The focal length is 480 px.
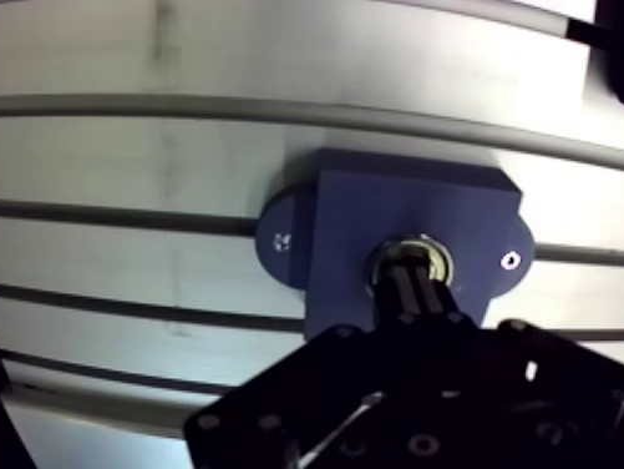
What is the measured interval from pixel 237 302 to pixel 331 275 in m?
0.058

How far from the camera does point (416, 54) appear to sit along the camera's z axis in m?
0.162

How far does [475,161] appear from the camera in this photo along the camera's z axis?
0.181m

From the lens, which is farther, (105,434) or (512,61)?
(105,434)

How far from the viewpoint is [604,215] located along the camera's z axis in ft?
0.629

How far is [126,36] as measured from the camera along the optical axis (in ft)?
0.522

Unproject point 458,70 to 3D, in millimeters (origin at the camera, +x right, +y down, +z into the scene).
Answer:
(54, -61, 165)

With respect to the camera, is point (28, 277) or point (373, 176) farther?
point (28, 277)

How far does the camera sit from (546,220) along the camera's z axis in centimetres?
19.4

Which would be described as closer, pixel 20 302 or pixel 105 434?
pixel 20 302

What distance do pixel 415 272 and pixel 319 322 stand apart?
4.6cm

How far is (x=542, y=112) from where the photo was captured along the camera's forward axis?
0.560 ft

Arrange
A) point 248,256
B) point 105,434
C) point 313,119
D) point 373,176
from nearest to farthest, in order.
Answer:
point 373,176 < point 313,119 < point 248,256 < point 105,434

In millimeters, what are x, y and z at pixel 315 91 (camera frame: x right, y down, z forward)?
(1, -52, 170)

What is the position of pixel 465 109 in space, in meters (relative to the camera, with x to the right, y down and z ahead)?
(0.058, -0.048, 0.172)

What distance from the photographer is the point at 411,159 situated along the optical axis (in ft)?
0.583

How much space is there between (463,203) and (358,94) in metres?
0.055

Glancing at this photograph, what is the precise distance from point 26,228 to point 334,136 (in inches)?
5.92

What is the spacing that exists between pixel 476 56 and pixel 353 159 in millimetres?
61

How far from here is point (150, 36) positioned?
16.0cm

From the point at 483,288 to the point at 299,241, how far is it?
0.076 m

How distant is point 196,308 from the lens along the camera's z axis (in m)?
0.227

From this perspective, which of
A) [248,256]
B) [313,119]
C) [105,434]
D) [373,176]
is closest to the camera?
[373,176]
